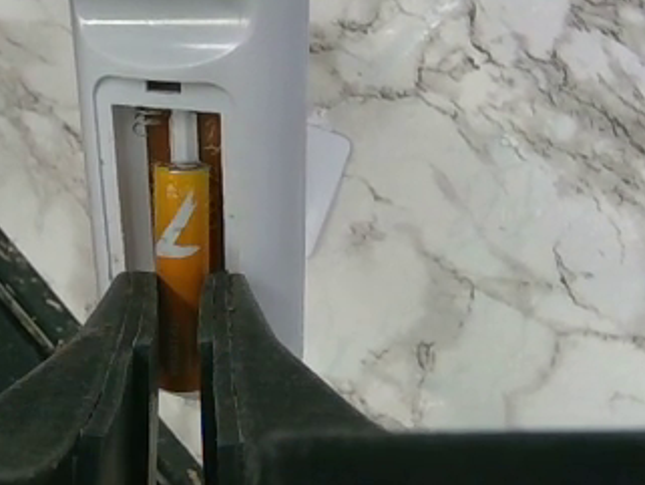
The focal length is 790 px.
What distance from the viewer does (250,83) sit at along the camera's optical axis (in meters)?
0.134

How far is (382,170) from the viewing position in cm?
36.5

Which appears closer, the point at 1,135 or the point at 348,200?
the point at 348,200

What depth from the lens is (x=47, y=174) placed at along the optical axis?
39.3 cm

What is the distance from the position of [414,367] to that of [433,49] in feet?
0.472

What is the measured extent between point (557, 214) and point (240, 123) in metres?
0.247

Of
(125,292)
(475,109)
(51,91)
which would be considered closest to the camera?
(125,292)

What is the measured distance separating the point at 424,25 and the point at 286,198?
0.230m

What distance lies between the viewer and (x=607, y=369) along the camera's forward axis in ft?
1.184

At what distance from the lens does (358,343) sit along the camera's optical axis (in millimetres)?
378

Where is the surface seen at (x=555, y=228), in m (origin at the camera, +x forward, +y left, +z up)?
(0.356, -0.099, 0.007)

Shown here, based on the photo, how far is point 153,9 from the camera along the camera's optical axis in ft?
0.427

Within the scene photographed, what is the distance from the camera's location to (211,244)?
14.9cm

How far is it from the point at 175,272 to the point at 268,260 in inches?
0.72

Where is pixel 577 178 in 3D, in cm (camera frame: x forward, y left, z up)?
(35.2, -10.8, 2.8)

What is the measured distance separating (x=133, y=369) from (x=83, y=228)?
31.0 cm

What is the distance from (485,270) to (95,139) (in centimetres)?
25.0

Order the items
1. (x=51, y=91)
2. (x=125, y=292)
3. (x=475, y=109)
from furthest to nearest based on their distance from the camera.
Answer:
(x=51, y=91), (x=475, y=109), (x=125, y=292)

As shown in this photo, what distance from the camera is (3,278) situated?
410 millimetres

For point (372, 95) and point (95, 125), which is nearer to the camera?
point (95, 125)

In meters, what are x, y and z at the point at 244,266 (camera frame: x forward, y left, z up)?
(0.149, 0.015, -0.004)

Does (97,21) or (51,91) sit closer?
(97,21)

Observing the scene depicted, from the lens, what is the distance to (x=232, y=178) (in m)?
0.142
